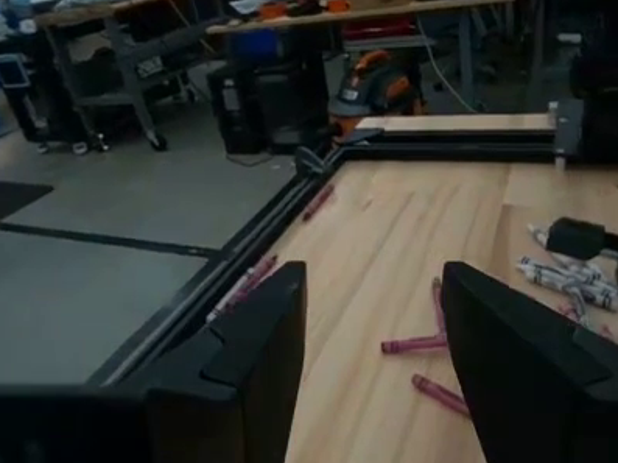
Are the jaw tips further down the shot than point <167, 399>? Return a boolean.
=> false
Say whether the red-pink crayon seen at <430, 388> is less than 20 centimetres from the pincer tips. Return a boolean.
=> false
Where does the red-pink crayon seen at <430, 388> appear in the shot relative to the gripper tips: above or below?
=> below
